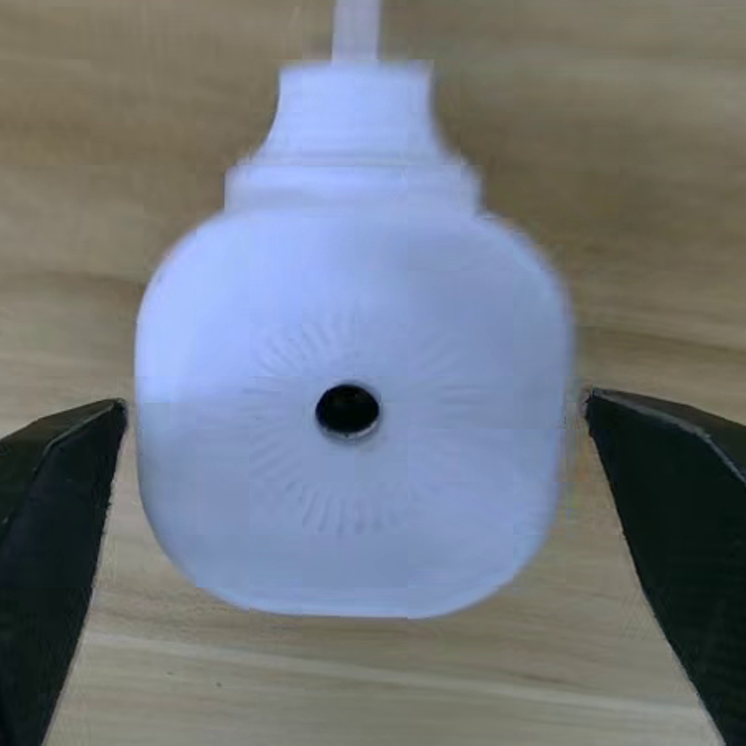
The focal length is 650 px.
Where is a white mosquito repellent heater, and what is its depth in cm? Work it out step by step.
Pixel: (355, 342)
Opposite edges: (151, 285), (558, 285)
Size in pixels = 558 − 151 = 407 px
True size ≈ 5.5 cm
Distance from the camera = focal length × true size ÷ size in pixels = 650 × 5.5 ÷ 407 = 8.8 cm
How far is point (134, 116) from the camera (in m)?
0.107
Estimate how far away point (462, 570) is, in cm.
8.9
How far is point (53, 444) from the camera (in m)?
0.079
